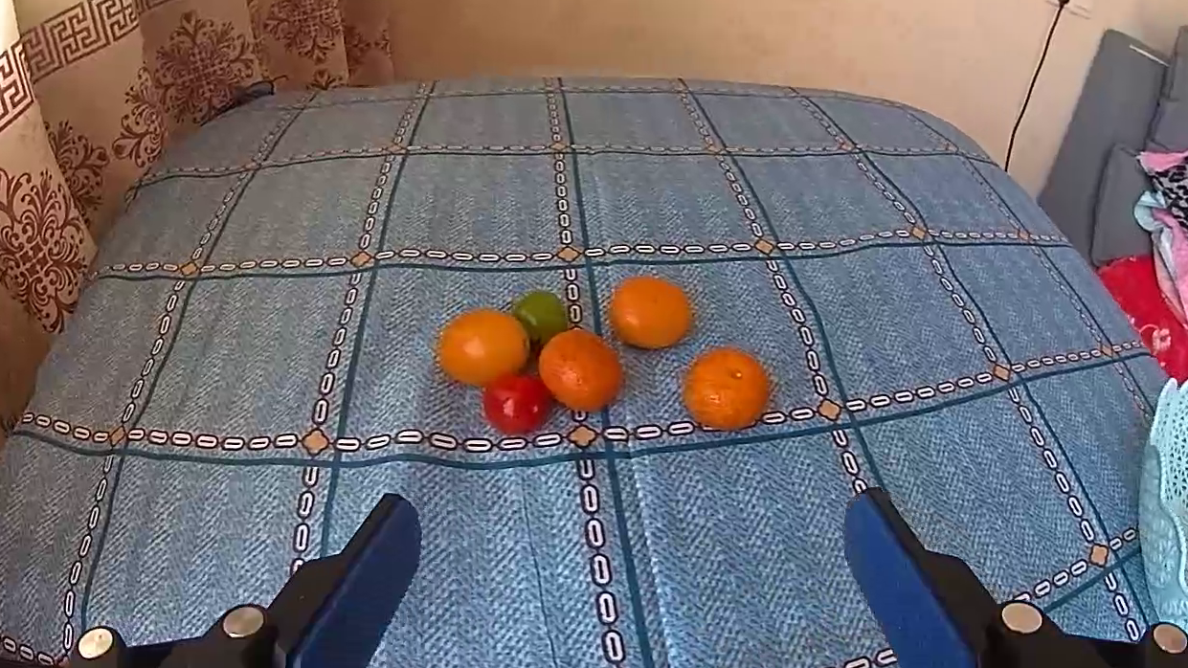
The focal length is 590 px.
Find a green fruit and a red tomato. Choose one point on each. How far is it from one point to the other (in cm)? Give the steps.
Green fruit: pixel (540, 313), depth ~ 28.8 cm
Red tomato: pixel (516, 401), depth ~ 25.3 cm
Difference in the image plane ~ 4.0 cm
Depth difference = 28.8 - 25.3 = 3.5 cm
Total distance = sqrt(difference in the image plane**2 + depth difference**2) = sqrt(4.0**2 + 3.5**2) = 5.3 cm
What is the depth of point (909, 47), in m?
1.100
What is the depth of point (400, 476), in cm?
23.2
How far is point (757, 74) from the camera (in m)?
1.146
